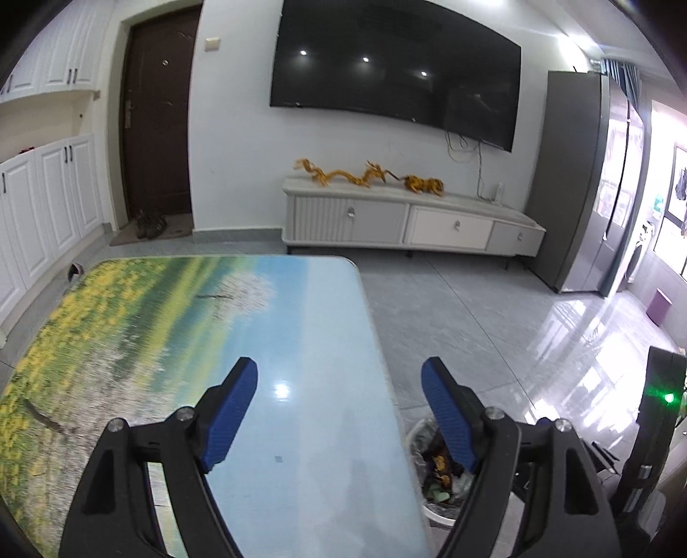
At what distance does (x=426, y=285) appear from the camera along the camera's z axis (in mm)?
1354

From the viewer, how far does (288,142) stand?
127.5cm

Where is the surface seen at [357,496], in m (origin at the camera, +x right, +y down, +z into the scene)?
(0.014, 0.171, 0.169)

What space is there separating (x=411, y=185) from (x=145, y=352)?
1.457 m

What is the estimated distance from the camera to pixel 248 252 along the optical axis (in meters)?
1.461

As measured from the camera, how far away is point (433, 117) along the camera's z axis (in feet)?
4.027

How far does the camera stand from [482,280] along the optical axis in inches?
58.11

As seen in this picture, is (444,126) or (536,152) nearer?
(444,126)

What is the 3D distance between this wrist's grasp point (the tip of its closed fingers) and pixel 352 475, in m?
0.137

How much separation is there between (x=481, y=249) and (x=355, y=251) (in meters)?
0.822

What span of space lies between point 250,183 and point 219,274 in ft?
3.837

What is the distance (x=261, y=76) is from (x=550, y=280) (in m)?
2.318

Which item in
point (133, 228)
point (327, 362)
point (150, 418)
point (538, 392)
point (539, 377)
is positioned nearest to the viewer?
point (150, 418)

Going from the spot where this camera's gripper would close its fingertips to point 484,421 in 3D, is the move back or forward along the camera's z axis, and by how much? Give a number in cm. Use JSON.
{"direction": "back", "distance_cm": 6.3}

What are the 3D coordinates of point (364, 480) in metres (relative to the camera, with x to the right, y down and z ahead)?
(0.021, 0.163, 0.182)

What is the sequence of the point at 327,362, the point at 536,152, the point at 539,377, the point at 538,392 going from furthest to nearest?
the point at 536,152 > the point at 539,377 > the point at 538,392 > the point at 327,362

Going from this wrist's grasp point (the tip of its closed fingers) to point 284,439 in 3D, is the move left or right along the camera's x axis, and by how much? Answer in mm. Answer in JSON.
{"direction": "left", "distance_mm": 51}

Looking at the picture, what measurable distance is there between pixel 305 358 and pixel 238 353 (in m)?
0.080

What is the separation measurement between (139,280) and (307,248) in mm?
1163

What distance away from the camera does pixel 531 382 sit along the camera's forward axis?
82.8cm

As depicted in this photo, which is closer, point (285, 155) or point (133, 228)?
point (285, 155)

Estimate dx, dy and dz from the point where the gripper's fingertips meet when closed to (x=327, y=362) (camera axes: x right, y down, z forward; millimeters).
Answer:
(-14, 48, 162)

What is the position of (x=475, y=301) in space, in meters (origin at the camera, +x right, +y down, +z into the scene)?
(0.722, 0.066, 1.274)

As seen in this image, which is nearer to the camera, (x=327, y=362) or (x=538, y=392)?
(x=327, y=362)

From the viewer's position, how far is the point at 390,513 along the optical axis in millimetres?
156

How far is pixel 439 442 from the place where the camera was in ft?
1.466

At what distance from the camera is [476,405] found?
0.248 feet
